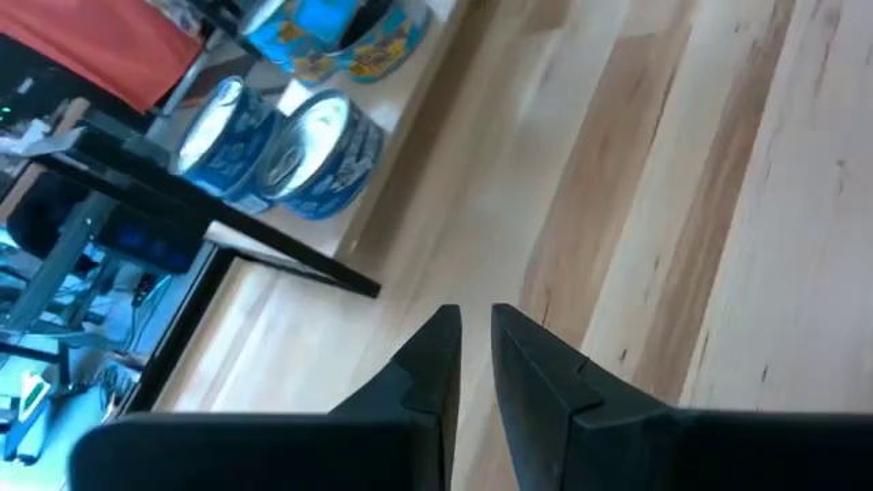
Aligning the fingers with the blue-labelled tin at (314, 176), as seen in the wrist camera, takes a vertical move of 7 millimeters up.
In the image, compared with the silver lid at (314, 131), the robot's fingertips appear lower.
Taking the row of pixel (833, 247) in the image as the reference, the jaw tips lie below it.
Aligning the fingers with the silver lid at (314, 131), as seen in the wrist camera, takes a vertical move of 30 millimeters up.
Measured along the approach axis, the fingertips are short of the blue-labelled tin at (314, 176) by 163 millimeters.
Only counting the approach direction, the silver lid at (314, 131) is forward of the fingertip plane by 198 millimeters.
